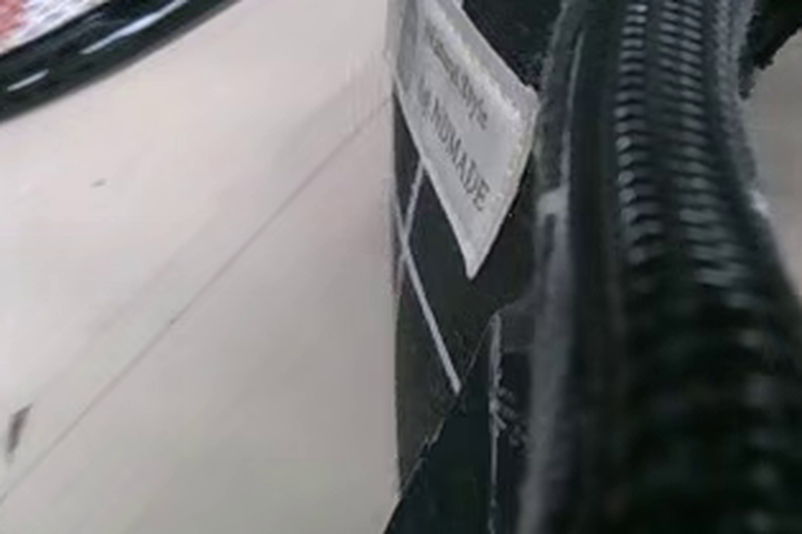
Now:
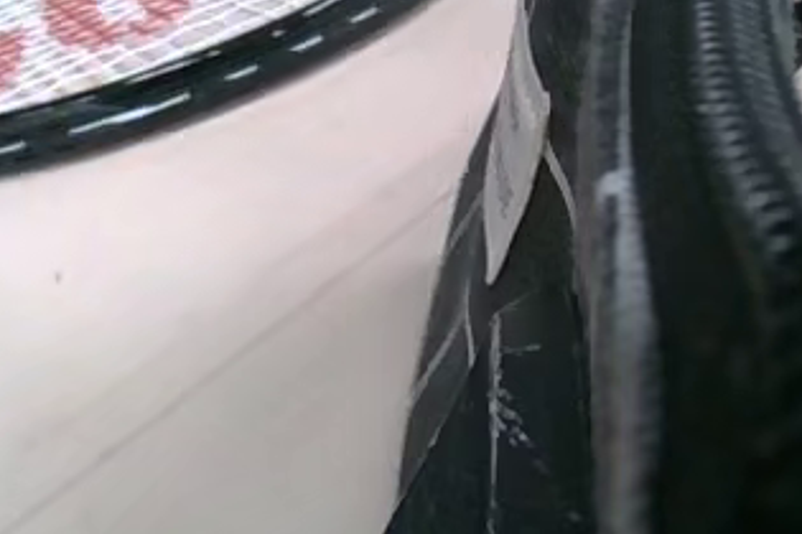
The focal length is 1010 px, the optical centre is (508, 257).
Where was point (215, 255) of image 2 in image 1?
[241, 134]
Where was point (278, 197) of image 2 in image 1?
[292, 71]
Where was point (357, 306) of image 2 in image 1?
[381, 149]
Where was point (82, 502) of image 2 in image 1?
[158, 364]
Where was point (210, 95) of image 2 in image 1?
out of view
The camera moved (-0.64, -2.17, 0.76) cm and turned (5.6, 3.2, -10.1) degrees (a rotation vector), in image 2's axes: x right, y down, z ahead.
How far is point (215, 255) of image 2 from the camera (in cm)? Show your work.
In image 1: (241, 134)
Lens distortion: small
With the camera's turn undone = (241, 134) rotated by (-5.6, -3.2, 10.1) degrees = (200, 182)
Parallax in y = 182 - 255 = -73 px
Pixels from centre = 182 - 257 = -75 px
Depth = (focal length × move down - pixels from centre × move ahead) / parallax = (1010 × (-2.17) - (-75) × 0.76) / (-73) = (-2191.7 - (-57)) / (-73) = -2134.7 / (-73) = 29.2 cm
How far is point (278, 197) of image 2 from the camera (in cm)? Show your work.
In image 1: (292, 71)
Lens distortion: small
With the camera's turn undone = (292, 71) rotated by (-5.6, -3.2, 10.1) degrees = (264, 130)
Parallax in y = 130 - 197 = -67 px
Pixels from centre = 130 - 257 = -127 px
Depth = (focal length × move down - pixels from centre × move ahead) / parallax = (1010 × (-2.17) - (-127) × 0.76) / (-67) = (-2191.7 - (-96.52)) / (-67) = -2095.18 / (-67) = 31.3 cm
